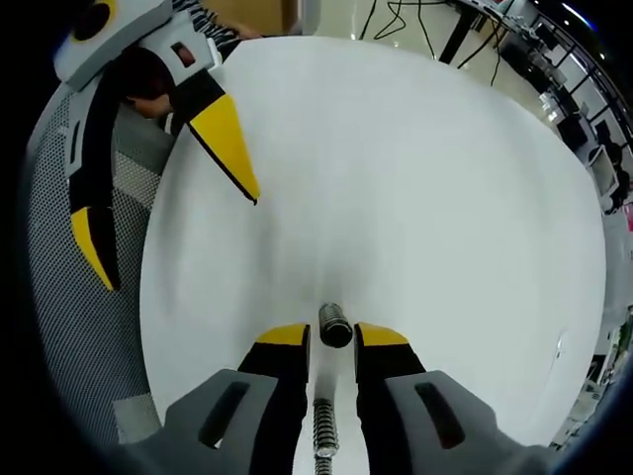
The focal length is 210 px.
Q: the camera and the point at x=170, y=194 less than 8 cm apart? Reply YES or NO.
A: NO
Q: Which object has the greater depth, the point at x=433, y=83 or the point at x=163, y=207?
A: The point at x=433, y=83
Q: Given the point at x=448, y=202 and the point at x=215, y=306, return the one closer to the camera.
A: The point at x=215, y=306
Q: What's the depth of the point at x=312, y=64 in this frame? Round it.
A: 20 cm
Q: What's the 3D distance the point at x=448, y=202 to the point at x=312, y=64? Round it.
A: 23 cm
Q: Is the point at x=423, y=285 less than 7 cm out from the lens? Reply YES or NO.
A: NO
Q: What distance is there between the point at x=170, y=194 and the point at x=423, y=285? Round it.
A: 24 cm
